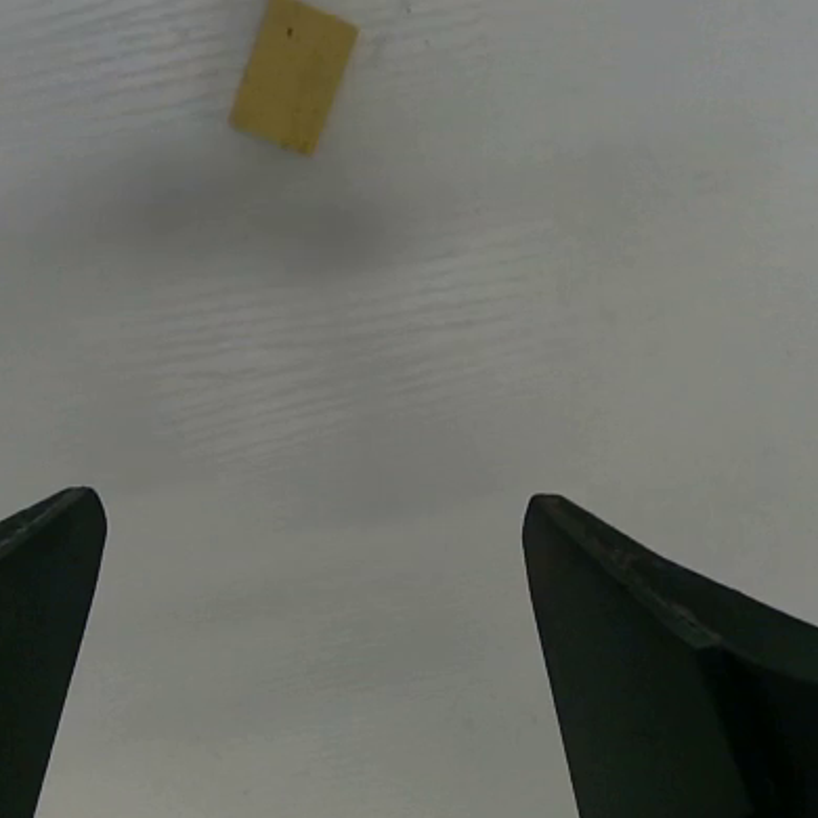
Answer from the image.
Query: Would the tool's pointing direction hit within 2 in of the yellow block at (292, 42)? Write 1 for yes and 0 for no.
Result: 1
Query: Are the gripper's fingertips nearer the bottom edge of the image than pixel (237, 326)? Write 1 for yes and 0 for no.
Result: 1
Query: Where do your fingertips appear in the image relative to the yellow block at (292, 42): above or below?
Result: below
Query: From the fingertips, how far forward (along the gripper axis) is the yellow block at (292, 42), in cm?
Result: 11 cm
